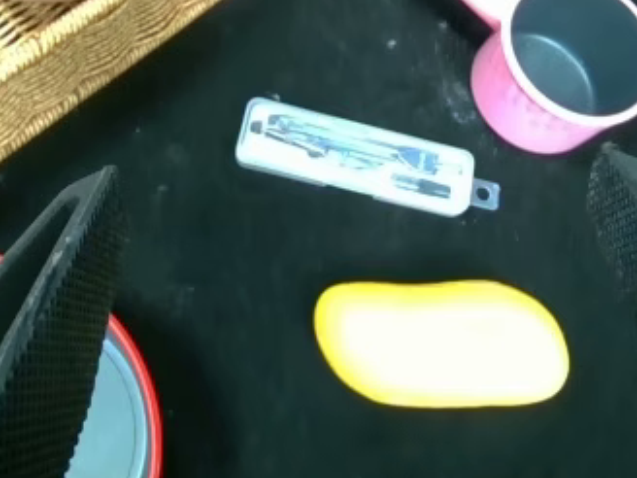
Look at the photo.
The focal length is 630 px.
Question: Depth of the point at (350, 278) from the viewer?
A) 49.3cm B) 32.3cm C) 114.7cm D) 75.2cm
Answer: B

Question: What distance separates the point at (329, 350) from the camera?
A) 41.4cm B) 28.2cm C) 19.3cm D) 13.2cm
Answer: B

Question: Which of the point at (333, 10) or the mango at (441, 344) is the shorter distance from the camera?
A) the point at (333, 10) B) the mango at (441, 344)
Answer: B

Question: Estimate depth: the point at (12, 274).
A) 4.1cm B) 1.9cm C) 8.9cm D) 19.4cm
Answer: C

Question: Next: the point at (226, 319) or the point at (6, 319), which is closer to the camera?
A) the point at (6, 319) B) the point at (226, 319)
Answer: A

